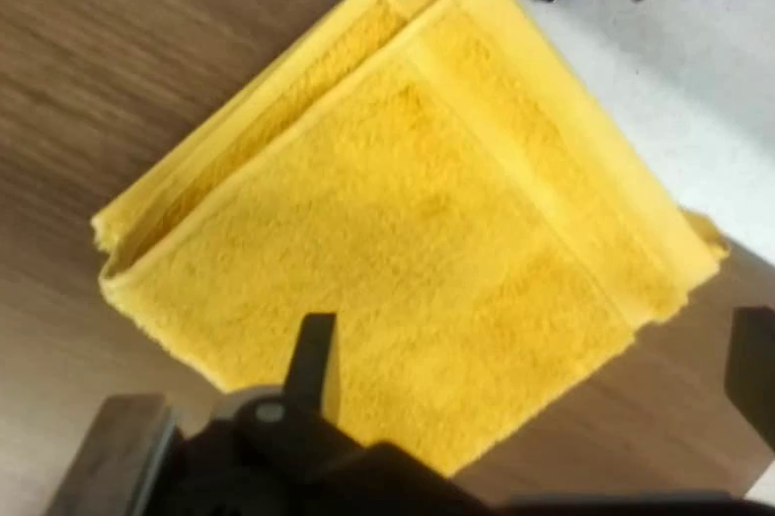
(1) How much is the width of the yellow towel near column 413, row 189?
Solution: 16.8cm
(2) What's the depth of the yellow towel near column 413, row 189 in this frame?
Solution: 25.5cm
